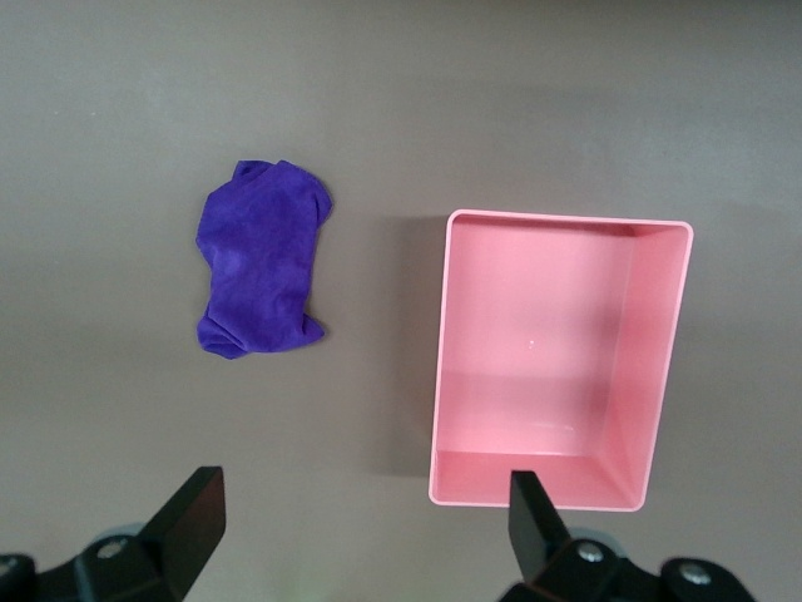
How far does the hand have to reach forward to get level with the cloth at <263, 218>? Roughly 39.8 centimetres.
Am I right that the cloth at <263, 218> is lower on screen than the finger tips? No.
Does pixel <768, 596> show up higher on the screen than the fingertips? No.
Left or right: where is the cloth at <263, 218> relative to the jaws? Left, as far as I can tell.
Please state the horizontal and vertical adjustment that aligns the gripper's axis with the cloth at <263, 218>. Shift 14.3 centimetres to the left and 10.9 centimetres up.
